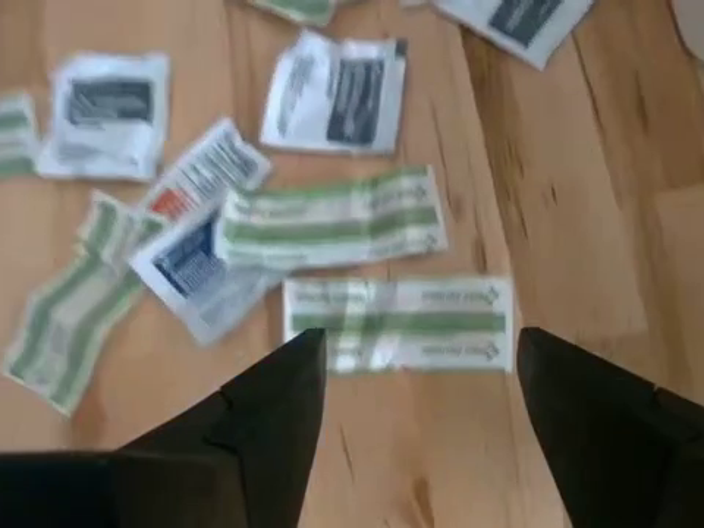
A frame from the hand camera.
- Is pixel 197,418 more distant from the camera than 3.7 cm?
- Yes
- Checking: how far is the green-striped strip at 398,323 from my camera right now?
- 17.4 cm
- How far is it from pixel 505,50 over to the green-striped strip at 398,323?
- 11.8 cm
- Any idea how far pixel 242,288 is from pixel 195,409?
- 11.5 cm
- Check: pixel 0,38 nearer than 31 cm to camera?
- Yes
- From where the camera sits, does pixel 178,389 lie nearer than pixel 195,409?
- No
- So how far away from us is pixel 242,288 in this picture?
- 18.2 cm
